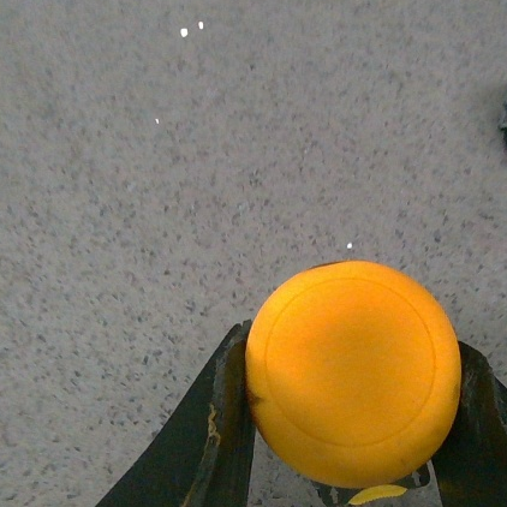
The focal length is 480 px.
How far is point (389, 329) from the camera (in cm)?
8.2
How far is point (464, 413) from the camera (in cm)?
7.4
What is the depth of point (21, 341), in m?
0.193
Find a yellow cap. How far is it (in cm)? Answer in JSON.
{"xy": [355, 357], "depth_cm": 8.1}
